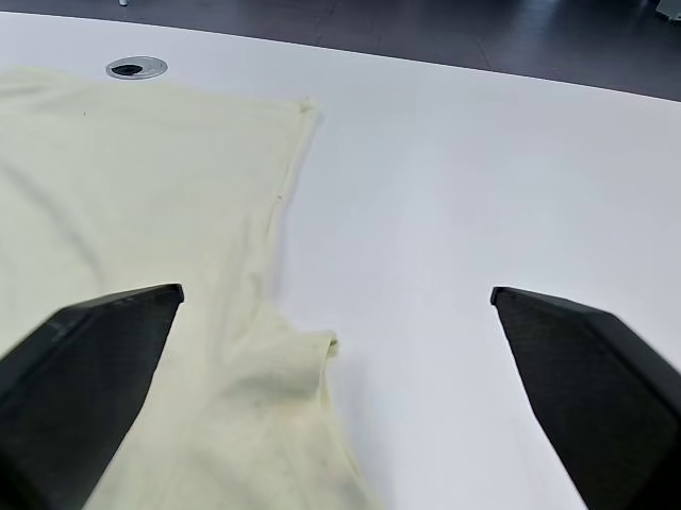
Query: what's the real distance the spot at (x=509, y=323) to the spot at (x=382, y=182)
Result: ~7.8 inches
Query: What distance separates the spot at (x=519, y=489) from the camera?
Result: Around 5.7 inches.
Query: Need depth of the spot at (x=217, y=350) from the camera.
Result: About 6.6 inches.
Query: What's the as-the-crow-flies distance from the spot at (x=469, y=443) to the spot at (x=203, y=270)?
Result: That's roughly 6.9 inches.
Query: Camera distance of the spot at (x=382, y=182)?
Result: 10.6 inches from the camera.
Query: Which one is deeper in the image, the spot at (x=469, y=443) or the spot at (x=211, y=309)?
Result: That would be the spot at (x=211, y=309).
